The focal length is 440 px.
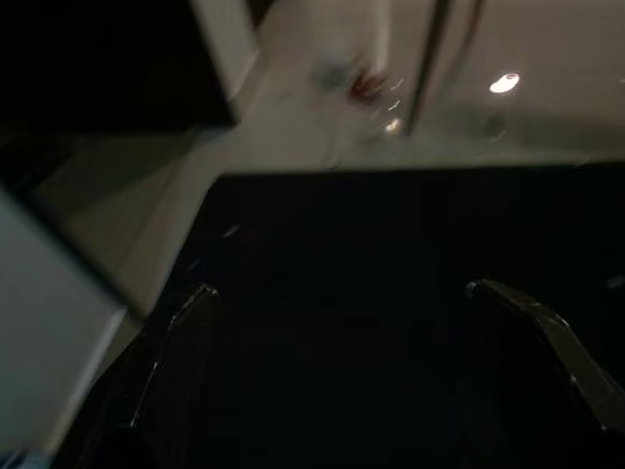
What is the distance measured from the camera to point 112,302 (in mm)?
925

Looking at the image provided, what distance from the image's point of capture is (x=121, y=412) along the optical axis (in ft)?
0.219

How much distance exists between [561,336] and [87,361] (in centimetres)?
95.9

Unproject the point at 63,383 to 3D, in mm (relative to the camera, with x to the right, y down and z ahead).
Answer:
(-468, 281, 822)

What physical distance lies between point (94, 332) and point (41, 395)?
5.68 inches

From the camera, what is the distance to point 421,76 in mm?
1098

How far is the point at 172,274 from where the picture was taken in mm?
1047

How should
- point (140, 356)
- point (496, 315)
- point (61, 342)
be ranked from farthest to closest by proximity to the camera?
1. point (61, 342)
2. point (496, 315)
3. point (140, 356)

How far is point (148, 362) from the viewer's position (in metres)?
0.074

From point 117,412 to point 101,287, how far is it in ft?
3.046

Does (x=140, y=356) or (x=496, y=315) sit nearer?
(x=140, y=356)

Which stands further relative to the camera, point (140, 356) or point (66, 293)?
point (66, 293)

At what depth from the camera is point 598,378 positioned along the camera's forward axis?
7.0 cm

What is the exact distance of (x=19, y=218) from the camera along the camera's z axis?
2.571ft

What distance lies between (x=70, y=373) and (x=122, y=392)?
2.986ft

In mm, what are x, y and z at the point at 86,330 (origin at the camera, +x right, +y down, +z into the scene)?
(-449, 190, 868)

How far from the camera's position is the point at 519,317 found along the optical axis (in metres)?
0.087

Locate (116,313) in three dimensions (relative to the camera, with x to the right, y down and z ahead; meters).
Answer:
(-0.417, 0.167, 0.932)

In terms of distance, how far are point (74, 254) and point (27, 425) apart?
30.9cm

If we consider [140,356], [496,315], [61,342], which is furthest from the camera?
[61,342]

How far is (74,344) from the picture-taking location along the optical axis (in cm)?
84.3

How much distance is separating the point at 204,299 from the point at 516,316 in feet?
0.216

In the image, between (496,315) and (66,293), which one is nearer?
(496,315)
